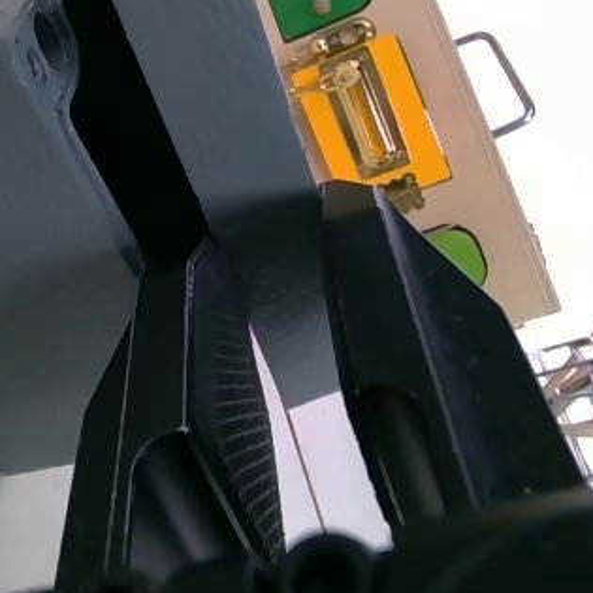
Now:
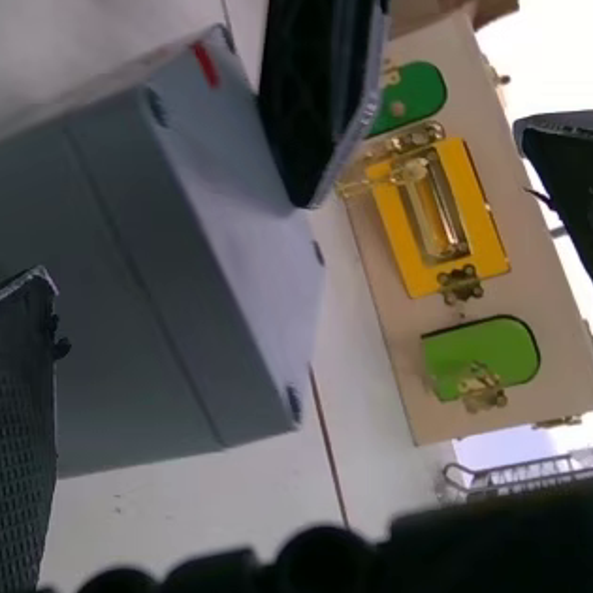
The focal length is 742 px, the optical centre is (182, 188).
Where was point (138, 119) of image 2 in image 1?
moved
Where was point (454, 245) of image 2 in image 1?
[392, 153]
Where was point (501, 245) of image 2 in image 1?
[441, 151]
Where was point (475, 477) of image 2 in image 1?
hidden
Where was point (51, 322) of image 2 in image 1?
on the gripper
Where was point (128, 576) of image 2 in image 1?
on the gripper
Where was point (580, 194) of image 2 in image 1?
on the gripper
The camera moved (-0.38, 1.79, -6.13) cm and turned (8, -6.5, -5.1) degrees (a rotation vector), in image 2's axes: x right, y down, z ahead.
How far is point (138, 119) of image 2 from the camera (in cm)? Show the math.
Match in image 1: it moved, so can't triangulate
Depth ≈ 11.5 cm
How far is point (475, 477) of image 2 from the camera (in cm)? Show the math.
Match in image 1: hidden, so can't triangulate
Depth ≈ 50.5 cm
